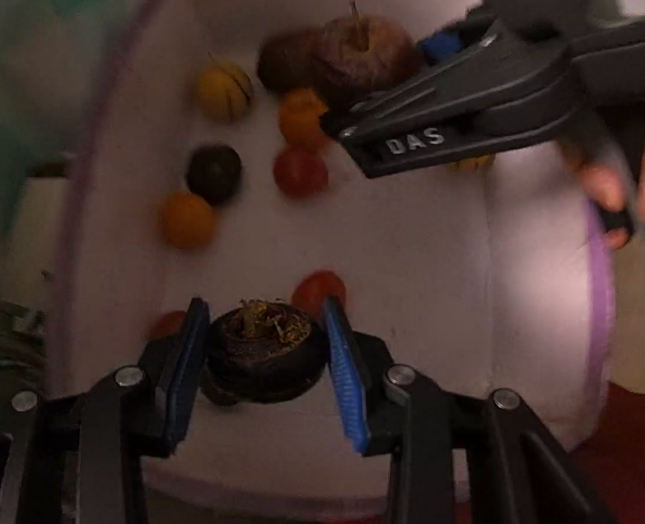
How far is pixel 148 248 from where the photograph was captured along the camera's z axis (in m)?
0.219

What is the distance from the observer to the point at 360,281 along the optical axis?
0.253 metres

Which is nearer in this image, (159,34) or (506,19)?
(506,19)

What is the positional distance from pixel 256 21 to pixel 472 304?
28.6 centimetres

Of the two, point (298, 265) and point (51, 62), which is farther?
point (298, 265)

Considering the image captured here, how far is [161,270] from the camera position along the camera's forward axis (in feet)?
0.778

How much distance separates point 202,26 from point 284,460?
0.335 metres

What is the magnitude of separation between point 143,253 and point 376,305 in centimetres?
16.1

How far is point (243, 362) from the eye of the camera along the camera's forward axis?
98 millimetres

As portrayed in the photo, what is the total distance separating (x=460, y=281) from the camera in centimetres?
25.7

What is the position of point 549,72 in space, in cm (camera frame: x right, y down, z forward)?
(6.1, -4.5, 7.0)

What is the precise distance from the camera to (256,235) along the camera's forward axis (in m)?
0.255

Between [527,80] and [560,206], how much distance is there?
147mm

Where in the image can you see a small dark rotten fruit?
(266,353)

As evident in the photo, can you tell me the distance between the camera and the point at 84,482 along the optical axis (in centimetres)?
4.5

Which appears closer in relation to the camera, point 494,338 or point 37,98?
point 37,98

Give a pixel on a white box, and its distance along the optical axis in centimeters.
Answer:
[538,303], 20.3 centimeters

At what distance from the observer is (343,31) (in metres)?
0.156

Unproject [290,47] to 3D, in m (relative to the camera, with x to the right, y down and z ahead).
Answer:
(-0.020, -0.160, 0.236)
